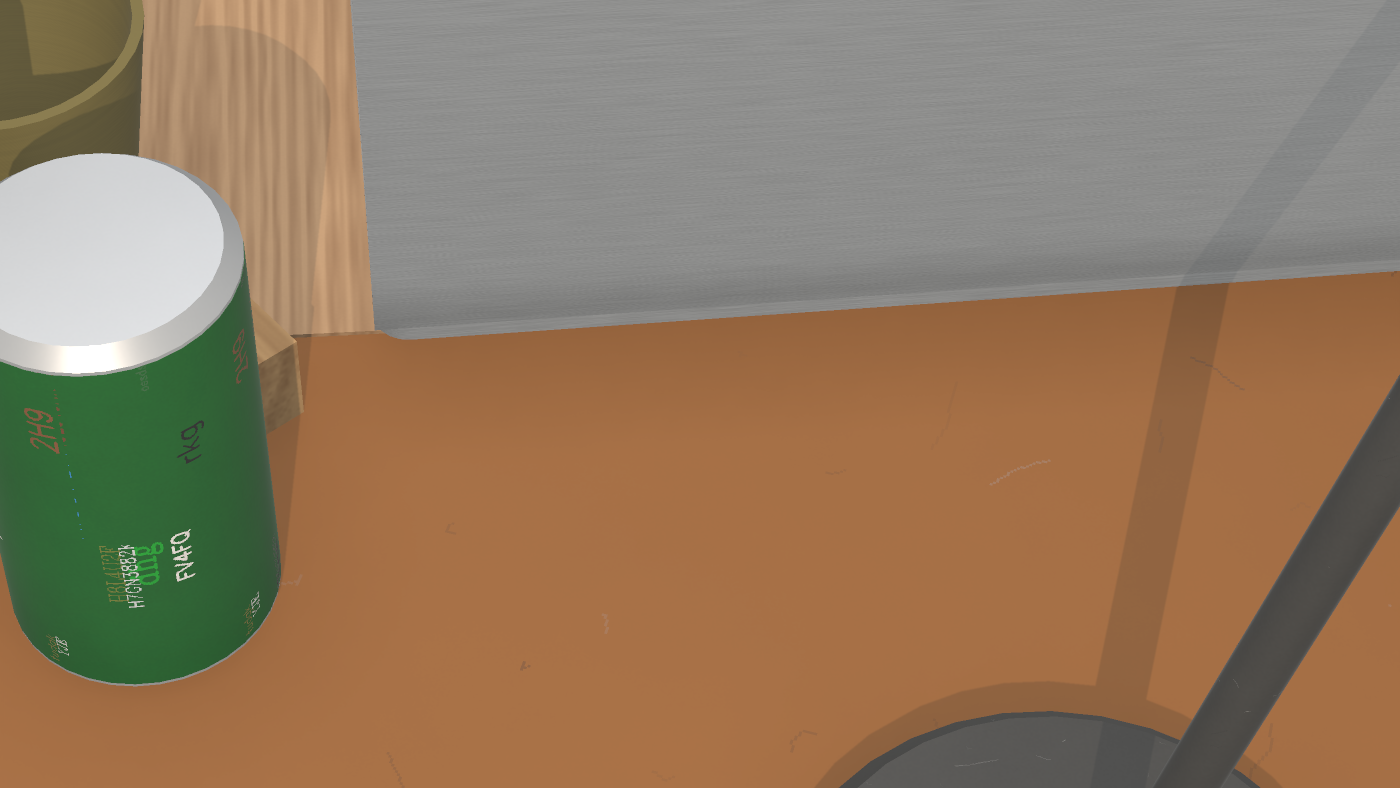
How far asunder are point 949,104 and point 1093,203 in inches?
3.35

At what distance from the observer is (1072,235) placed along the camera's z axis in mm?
762

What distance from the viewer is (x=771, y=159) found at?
69.0 centimetres

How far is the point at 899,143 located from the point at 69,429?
0.202 metres

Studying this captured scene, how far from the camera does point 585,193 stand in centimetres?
69.8

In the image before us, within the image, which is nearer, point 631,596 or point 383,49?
point 383,49

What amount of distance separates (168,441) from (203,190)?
0.056 meters

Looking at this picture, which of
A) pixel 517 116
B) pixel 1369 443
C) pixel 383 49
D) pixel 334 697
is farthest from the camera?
pixel 334 697

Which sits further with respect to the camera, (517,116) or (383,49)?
(517,116)

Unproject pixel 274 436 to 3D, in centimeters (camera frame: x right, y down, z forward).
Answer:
(-11.1, 1.1, 76.3)

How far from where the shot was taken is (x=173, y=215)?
645mm

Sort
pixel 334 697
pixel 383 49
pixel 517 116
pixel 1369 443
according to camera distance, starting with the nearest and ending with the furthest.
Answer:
pixel 1369 443 < pixel 383 49 < pixel 517 116 < pixel 334 697

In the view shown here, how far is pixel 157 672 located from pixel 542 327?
147 mm

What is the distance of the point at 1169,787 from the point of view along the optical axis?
23.46 inches

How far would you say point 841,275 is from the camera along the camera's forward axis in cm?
77.3

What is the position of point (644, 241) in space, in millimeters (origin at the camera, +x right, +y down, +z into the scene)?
(-14, -38, 734)

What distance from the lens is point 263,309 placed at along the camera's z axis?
0.790 meters

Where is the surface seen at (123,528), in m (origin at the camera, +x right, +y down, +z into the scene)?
(-0.129, 0.030, 0.659)

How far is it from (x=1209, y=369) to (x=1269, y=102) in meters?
0.119

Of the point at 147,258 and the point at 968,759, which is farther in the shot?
the point at 968,759

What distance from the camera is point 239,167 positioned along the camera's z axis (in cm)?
82.5

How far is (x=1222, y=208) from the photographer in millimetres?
754
